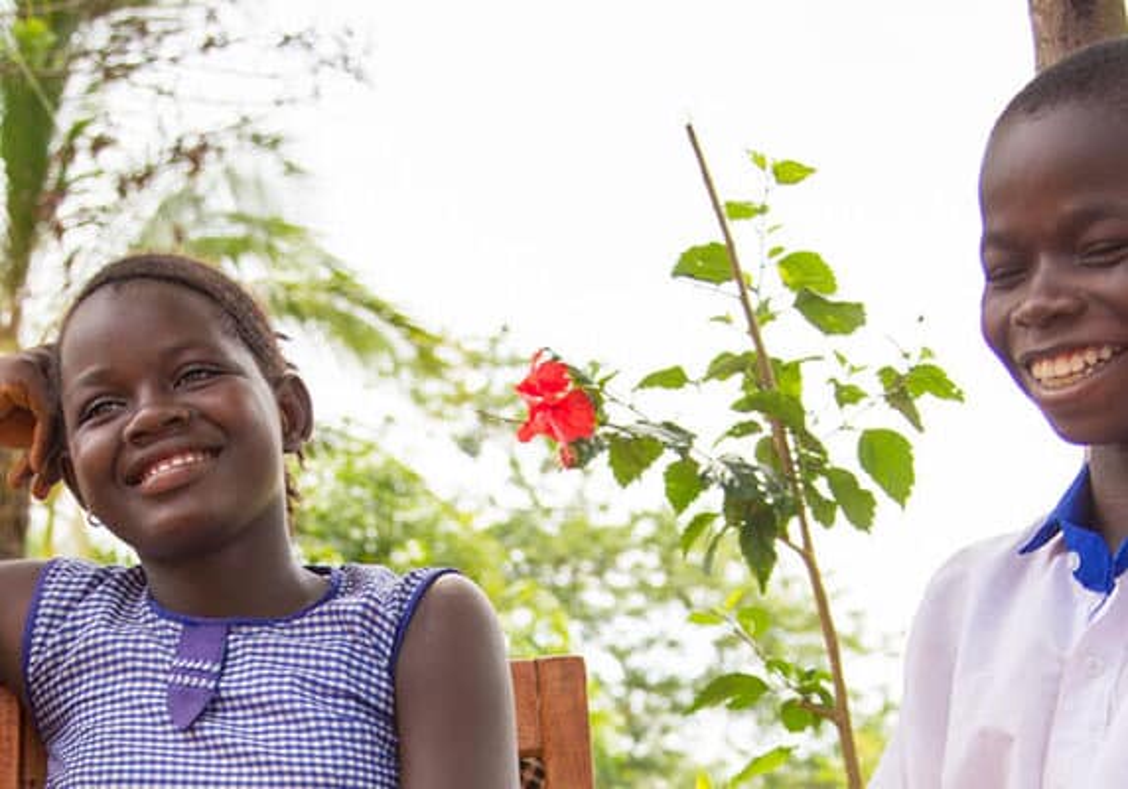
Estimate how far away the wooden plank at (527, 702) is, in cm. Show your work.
Opposite edges: (522, 659), (531, 754)
Real size ≈ 6.4 cm
Size in pixels = sqrt((531 - 522)^2 + (754 - 659)^2) = 95 px
Focal length ≈ 2380 px
Distance = focal length * real size / size in pixels = 2380 * 6.4 / 95 = 160.3 cm
